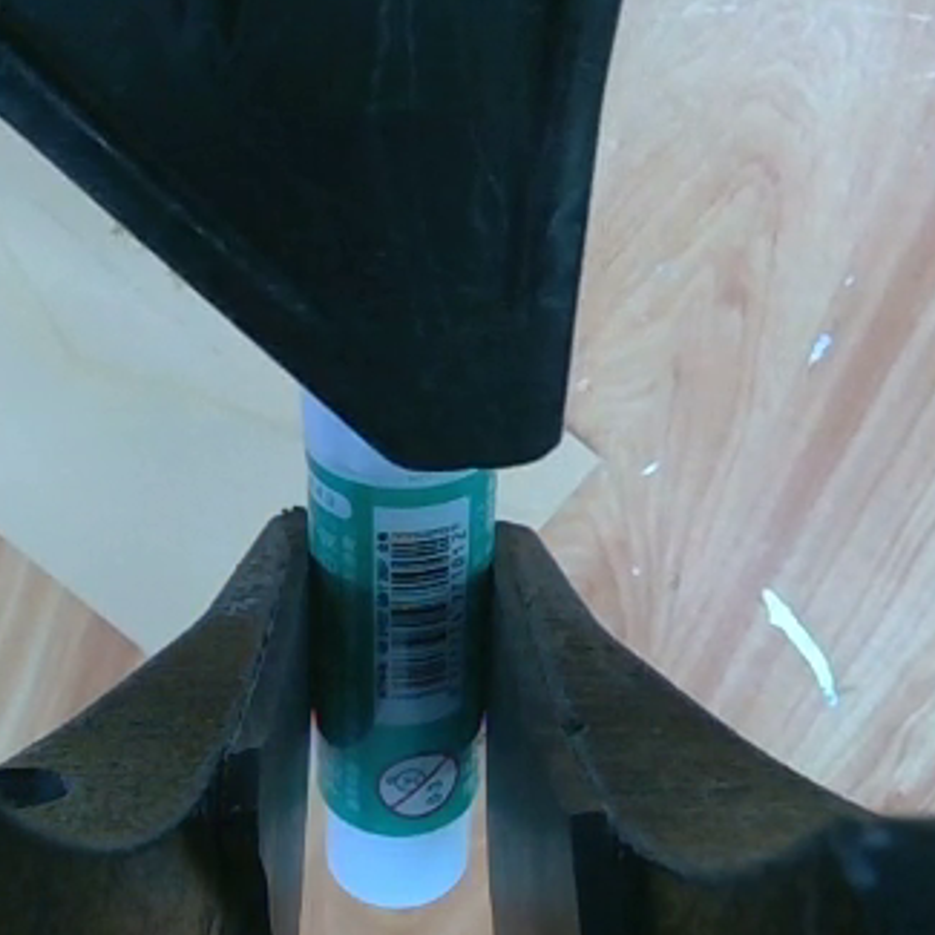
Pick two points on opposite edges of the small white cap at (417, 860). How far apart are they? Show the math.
True size ≈ 1.6 cm
Edges: (330, 857), (468, 863)
Size in the image = sqrt((468 - 330)^2 + (863 - 857)^2) = 138 px
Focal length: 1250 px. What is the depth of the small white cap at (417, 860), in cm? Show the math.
Depth = focal length * true size / size in the image = 1250 * 1.6 / 138 = 14.5 cm
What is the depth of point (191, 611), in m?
0.306
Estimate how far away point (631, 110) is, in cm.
27.5
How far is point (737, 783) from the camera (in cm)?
7.5
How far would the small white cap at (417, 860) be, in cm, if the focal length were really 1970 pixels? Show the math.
Depth = focal length * true size / size in the image = 1970 * 1.6 / 138 = 22.8 cm
